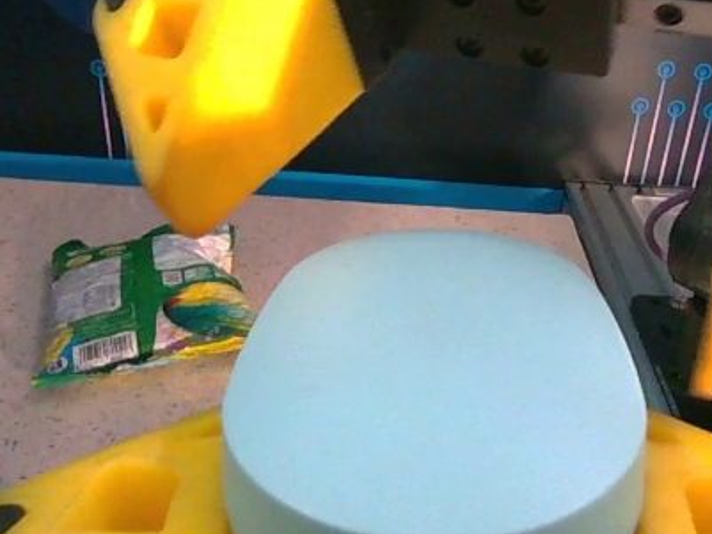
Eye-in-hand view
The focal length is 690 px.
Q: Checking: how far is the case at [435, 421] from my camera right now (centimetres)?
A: 5.8 centimetres.
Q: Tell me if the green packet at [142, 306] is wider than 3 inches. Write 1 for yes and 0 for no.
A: 1
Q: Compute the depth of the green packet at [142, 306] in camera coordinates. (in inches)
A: Roughly 17.3 inches.
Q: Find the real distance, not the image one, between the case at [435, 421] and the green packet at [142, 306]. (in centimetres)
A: approx 42.6 centimetres
